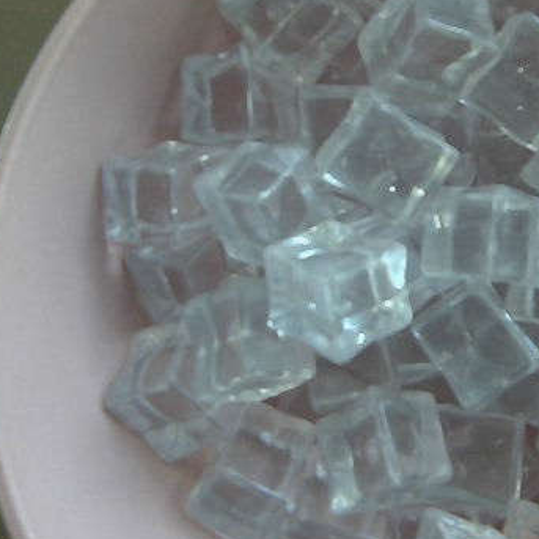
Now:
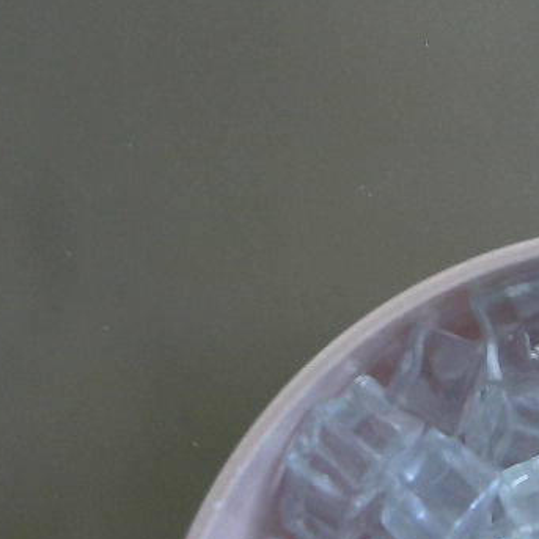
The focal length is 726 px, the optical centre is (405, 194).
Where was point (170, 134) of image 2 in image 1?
out of view
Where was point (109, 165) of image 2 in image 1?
out of view
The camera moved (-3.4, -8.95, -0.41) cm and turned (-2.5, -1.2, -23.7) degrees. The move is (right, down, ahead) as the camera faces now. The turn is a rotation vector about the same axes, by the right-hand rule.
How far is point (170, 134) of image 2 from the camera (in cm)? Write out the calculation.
Same point in image 1: out of view, so can't triangulate
Depth by eye ≈ 24.6 cm
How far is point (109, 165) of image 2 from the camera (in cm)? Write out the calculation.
Same point in image 1: out of view, so can't triangulate
Depth by eye ≈ 24.4 cm
